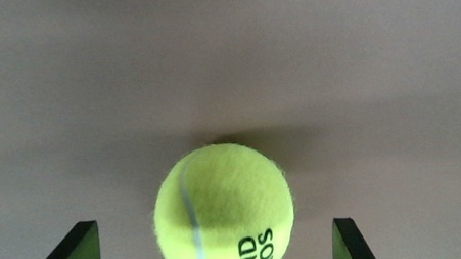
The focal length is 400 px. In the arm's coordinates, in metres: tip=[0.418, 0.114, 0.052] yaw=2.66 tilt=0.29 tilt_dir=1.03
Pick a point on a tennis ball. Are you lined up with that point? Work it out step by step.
Tennis ball: pixel (223, 213)
Spot straight below the gripper: (216, 226)
Gap right in the picture ≈ 0.003 m
Gap up in the picture ≈ 0.007 m
Picture right, in the arm's axes = (cos(yaw), sin(yaw)) = (cos(2.66), sin(2.66)) = (-0.886, 0.463)
Picture up, in the arm's axes = (-sin(yaw), cos(yaw)) = (-0.463, -0.886)
Move = gap right × picture right + gap up × picture up = 0.003 × (-0.886, 0.463) + 0.007 × (-0.463, -0.886) = (-0.006, -0.005) m
Target = tip + move = (0.418, 0.114) + (-0.006, -0.005) = (0.412, 0.109) m
Distance to move = √((-0.006)² + (-0.005)²) = 0.008 m
Lined up (within 0.02 m)? 0.008 < 0.02, so yes
